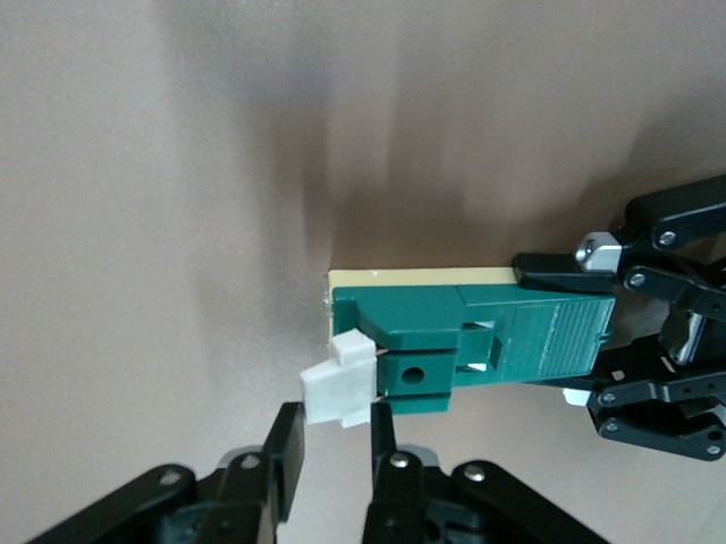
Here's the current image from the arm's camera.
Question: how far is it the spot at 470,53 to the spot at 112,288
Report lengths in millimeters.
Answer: Looks like 170 mm.

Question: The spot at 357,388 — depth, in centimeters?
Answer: The depth is 16 cm.

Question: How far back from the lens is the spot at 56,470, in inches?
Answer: Looks like 9 in.

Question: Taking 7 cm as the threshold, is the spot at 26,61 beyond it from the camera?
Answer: yep

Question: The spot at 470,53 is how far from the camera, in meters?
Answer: About 0.16 m from the camera.

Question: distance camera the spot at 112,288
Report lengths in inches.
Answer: Looks like 7 in.

